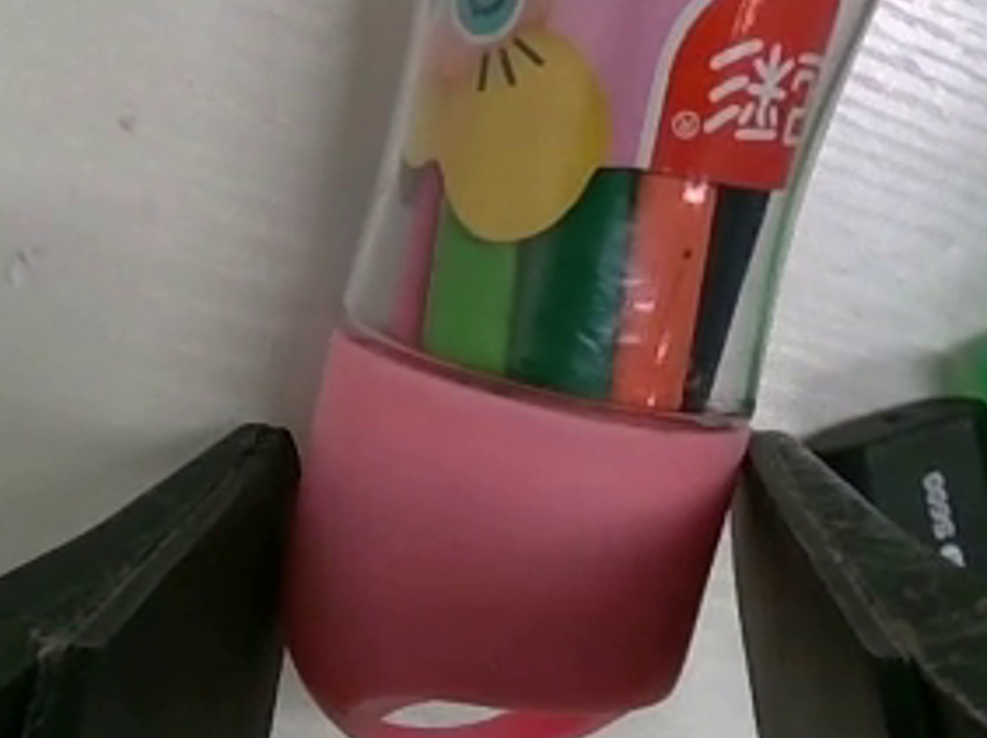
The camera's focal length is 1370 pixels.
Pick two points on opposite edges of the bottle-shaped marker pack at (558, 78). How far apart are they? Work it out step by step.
True span ≈ 3.9 cm
Edges: (411, 50), (823, 130)
Apparent span = √((823 − 411)² + (130 − 50)²) = 420 px
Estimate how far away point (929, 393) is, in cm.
17.2
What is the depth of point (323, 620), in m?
0.133
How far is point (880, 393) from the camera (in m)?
0.171
